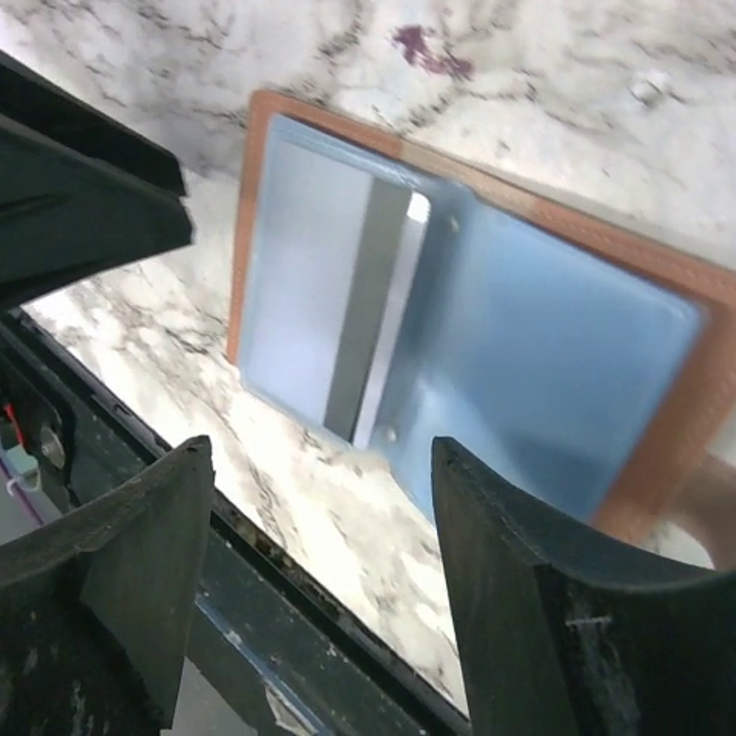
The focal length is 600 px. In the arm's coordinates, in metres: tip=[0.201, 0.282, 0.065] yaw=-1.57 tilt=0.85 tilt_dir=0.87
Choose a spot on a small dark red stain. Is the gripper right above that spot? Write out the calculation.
Small dark red stain: pixel (411, 37)
Spot straight below the gripper: (424, 394)
Offset right in the image ≈ -0.010 m
Offset up in the image ≈ 0.098 m
Image right, in the arm's axes = (cos(yaw), sin(yaw)) = (cos(-1.57), sin(-1.57)) = (0.001, -1.000)
Image up, in the arm's axes = (-sin(yaw), cos(yaw)) = (1.000, 0.001)
Move = offset right × image right + offset up × image up = -0.010 × (0.001, -1.000) + 0.098 × (1.000, 0.001) = (0.098, 0.010) m
New position = tip + move = (0.201, 0.282) + (0.098, 0.010) = (0.299, 0.292) m
Distance to move = √(0.098² + 0.010²) = 0.099 m
Lined up (within 0.02 m)? 0.099 ≥ 0.02, so no
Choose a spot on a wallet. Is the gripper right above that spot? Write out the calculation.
Wallet: pixel (617, 348)
Spot straight below the gripper: (424, 394)
Offset right in the image ≈ 0.055 m
Offset up in the image ≈ 0.028 m
Image right, in the arm's axes = (cos(yaw), sin(yaw)) = (cos(-1.57), sin(-1.57)) = (0.001, -1.000)
Image up, in the arm's axes = (-sin(yaw), cos(yaw)) = (1.000, 0.001)
Move = offset right × image right + offset up × image up = 0.055 × (0.001, -1.000) + 0.028 × (1.000, 0.001) = (0.028, -0.055) m
New position = tip + move = (0.201, 0.282) + (0.028, -0.055) = (0.229, 0.227) m
Distance to move = √(0.028² + (-0.055)²) = 0.062 m
Lined up (within 0.02 m)? 0.062 ≥ 0.02, so no
